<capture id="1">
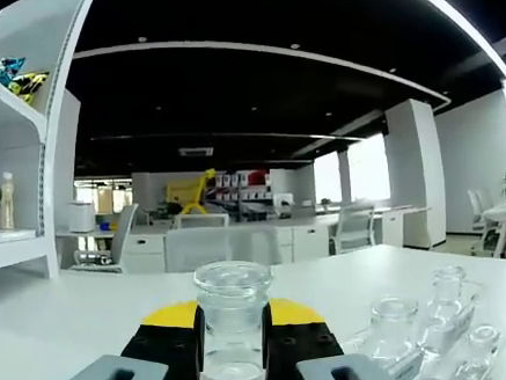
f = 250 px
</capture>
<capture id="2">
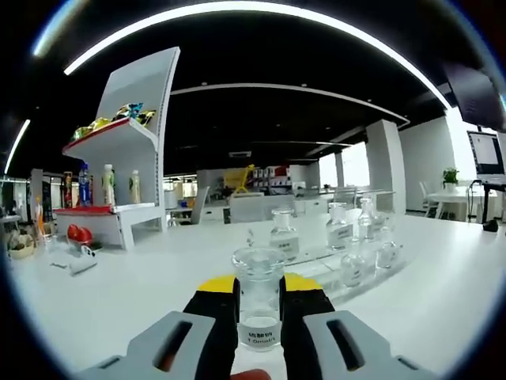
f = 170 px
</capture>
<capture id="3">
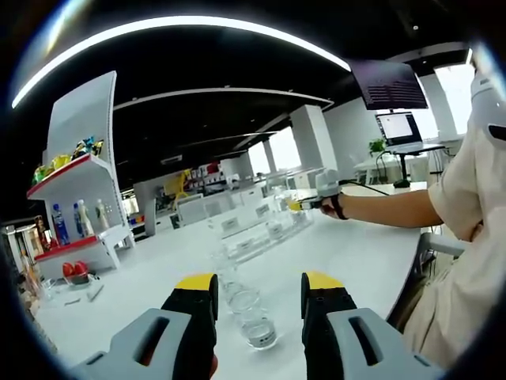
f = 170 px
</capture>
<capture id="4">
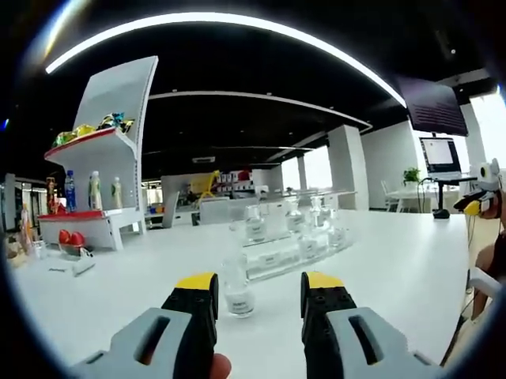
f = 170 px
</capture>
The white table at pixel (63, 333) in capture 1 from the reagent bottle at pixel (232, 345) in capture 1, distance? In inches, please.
16.6 inches.
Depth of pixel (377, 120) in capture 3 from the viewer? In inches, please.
30.2 inches.
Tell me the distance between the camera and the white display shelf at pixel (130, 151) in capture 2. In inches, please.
28.1 inches.
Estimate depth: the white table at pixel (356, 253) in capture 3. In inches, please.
11.9 inches.
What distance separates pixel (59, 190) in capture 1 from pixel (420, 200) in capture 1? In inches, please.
202.6 inches.
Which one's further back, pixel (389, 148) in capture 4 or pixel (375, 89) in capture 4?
Pixel (389, 148) in capture 4.
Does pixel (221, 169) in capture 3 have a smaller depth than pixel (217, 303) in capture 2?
No.
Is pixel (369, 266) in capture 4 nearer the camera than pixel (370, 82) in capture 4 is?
Yes.
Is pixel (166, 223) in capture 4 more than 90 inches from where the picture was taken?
No.
